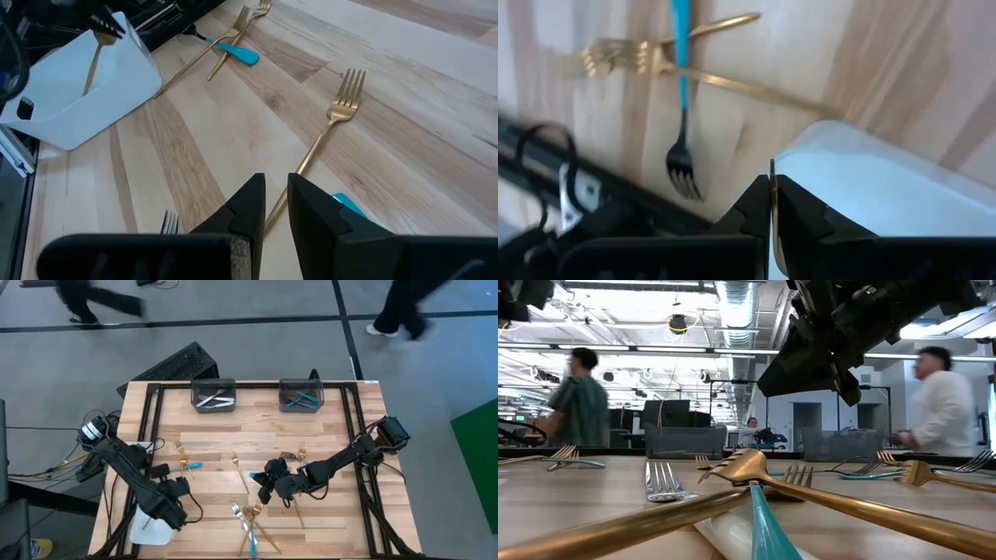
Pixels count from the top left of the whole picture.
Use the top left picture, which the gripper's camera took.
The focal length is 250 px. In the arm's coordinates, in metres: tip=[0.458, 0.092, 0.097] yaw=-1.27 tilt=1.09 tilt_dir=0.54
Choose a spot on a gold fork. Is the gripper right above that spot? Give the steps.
Gold fork: pixel (334, 117)
Spot straight below the gripper: (322, 244)
Offset right in the picture: about 0.030 m
Offset up in the picture: about 0.107 m
Picture right, in the arm's axes = (cos(yaw), sin(yaw)) = (cos(-1.27), sin(-1.27)) = (0.296, -0.955)
Picture up, in the arm's axes = (-sin(yaw), cos(yaw)) = (0.955, 0.296)
Move = offset right * picture right + offset up * picture up = 0.030 * (0.296, -0.955) + 0.107 * (0.955, 0.296) = (0.111, 0.003) m
New position = tip + move = (0.458, 0.092) + (0.111, 0.003) = (0.569, 0.095) m
Length of the move = sqrt(0.111^2 + 0.003^2) = 0.111 m
Lined up (within 0.02 m)? 0.111 >= 0.02, so no
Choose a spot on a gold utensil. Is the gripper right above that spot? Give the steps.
Gold utensil: pixel (92, 63)
Spot straight below the gripper: (322, 244)
Offset right in the picture: about -0.310 m
Offset up in the picture: about 0.301 m
Picture right, in the arm's axes = (cos(yaw), sin(yaw)) = (cos(-1.27), sin(-1.27)) = (0.296, -0.955)
Picture up, in the arm's axes = (-sin(yaw), cos(yaw)) = (0.955, 0.296)
Move = offset right * picture right + offset up * picture up = -0.310 * (0.296, -0.955) + 0.301 * (0.955, 0.296) = (0.196, 0.385) m
New position = tip + move = (0.458, 0.092) + (0.196, 0.385) = (0.654, 0.477) m
Length of the move = sqrt(0.196^2 + 0.385^2) = 0.432 m
Lined up (within 0.02 m)? 0.432 >= 0.02, so no
